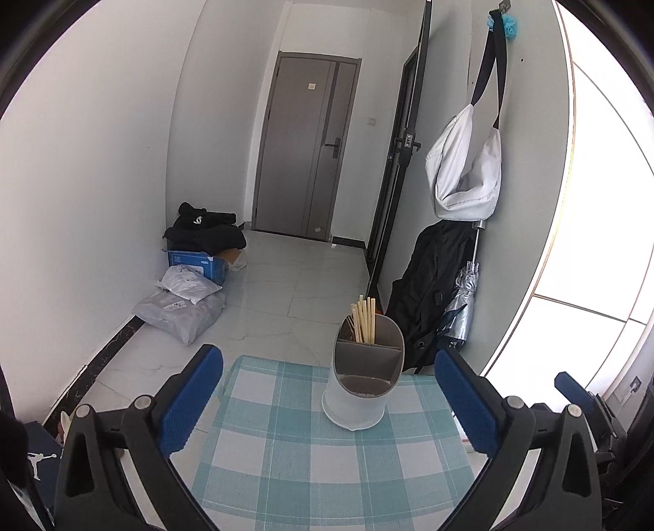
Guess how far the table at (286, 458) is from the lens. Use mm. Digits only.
310
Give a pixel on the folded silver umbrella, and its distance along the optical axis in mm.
(464, 302), 537 millimetres
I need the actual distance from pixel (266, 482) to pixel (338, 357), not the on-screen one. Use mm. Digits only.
229
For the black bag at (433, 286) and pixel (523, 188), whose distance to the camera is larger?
black bag at (433, 286)
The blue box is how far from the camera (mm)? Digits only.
1258
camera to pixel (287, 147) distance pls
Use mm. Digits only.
2279
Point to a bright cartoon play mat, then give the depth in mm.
No bright cartoon play mat visible.
